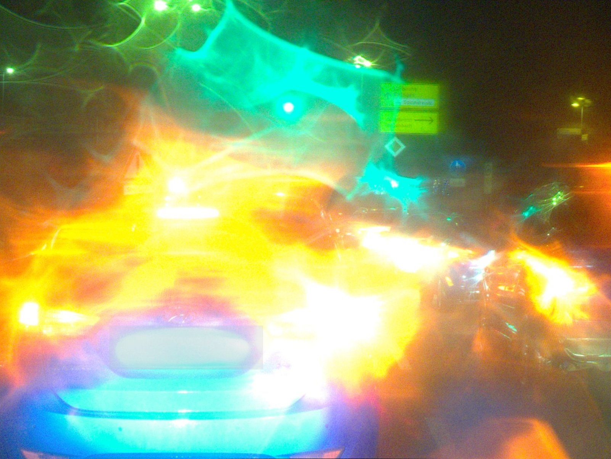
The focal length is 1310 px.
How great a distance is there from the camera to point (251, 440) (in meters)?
5.53

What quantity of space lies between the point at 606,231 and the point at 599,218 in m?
0.14

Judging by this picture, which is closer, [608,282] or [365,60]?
[608,282]

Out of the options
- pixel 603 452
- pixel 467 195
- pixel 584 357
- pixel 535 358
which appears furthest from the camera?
pixel 467 195

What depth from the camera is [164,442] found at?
5.54 metres

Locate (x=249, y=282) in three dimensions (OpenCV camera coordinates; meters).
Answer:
(-0.24, 0.23, 5.63)

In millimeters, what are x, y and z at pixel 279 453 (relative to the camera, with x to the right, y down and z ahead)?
(-109, 945, 5560)

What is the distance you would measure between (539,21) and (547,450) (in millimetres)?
42243

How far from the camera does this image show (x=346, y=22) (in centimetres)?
4953

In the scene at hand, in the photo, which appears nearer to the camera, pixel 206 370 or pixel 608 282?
pixel 206 370

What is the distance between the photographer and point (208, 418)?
5.59m

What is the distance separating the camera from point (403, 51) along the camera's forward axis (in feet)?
163

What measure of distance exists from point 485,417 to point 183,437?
4.42m

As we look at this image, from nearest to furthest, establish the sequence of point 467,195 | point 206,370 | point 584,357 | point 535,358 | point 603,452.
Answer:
point 206,370, point 603,452, point 584,357, point 535,358, point 467,195

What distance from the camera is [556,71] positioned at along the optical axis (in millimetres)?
49007

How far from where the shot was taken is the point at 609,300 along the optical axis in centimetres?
977

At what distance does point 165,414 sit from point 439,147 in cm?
4481

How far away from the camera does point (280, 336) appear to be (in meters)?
5.64

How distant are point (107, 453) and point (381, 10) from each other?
4497cm

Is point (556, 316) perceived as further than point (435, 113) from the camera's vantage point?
No

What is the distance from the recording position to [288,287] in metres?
5.67

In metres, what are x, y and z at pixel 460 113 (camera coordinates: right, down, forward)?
(5.90, -4.38, 49.69)

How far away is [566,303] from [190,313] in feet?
16.0
